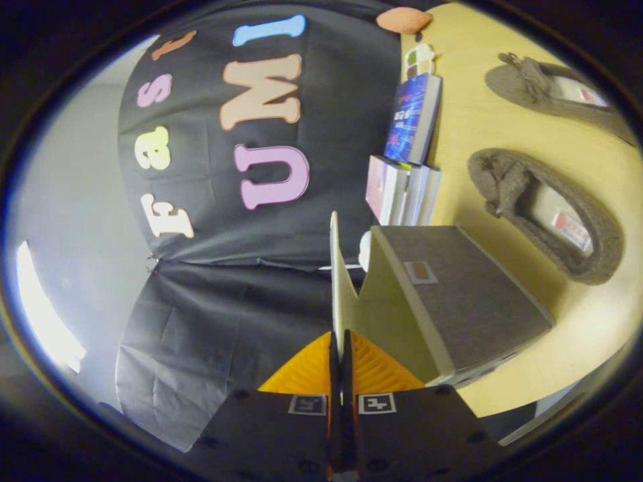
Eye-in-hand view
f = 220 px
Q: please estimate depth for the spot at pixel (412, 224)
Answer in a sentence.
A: From the lens, the spot at pixel (412, 224) is about 48.4 centimetres away.
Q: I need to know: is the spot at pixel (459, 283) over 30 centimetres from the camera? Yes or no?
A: No.
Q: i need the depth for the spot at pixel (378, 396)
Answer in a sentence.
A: Relative to the camera, the spot at pixel (378, 396) sits at a depth of 5.9 centimetres.
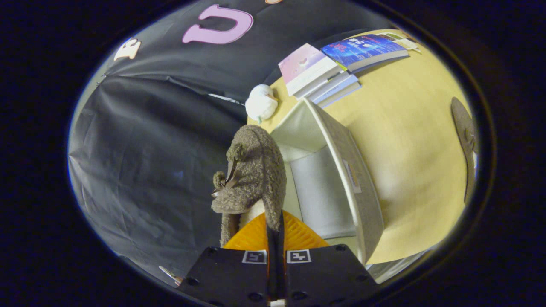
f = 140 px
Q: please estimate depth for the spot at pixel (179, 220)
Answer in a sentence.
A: From the lens, the spot at pixel (179, 220) is about 46.4 centimetres away.
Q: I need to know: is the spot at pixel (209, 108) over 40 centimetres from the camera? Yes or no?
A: Yes.
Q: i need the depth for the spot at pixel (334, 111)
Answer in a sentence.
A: Relative to the camera, the spot at pixel (334, 111) sits at a depth of 33.4 centimetres.
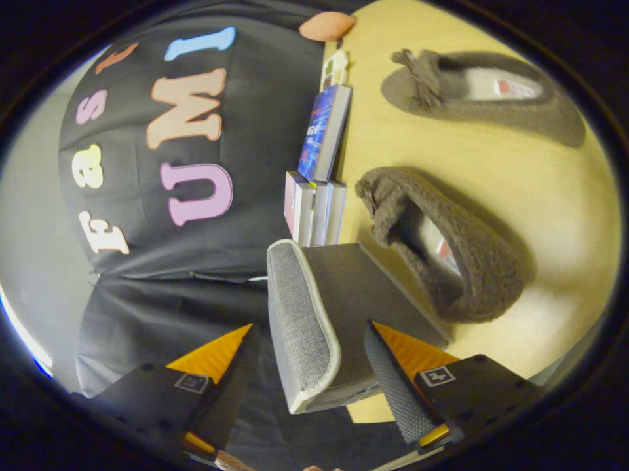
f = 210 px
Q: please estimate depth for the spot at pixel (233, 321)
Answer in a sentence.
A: From the lens, the spot at pixel (233, 321) is about 80.2 centimetres away.
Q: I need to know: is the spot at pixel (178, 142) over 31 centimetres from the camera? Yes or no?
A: Yes.
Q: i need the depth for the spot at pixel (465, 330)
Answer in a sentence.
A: Relative to the camera, the spot at pixel (465, 330) sits at a depth of 16.9 centimetres.
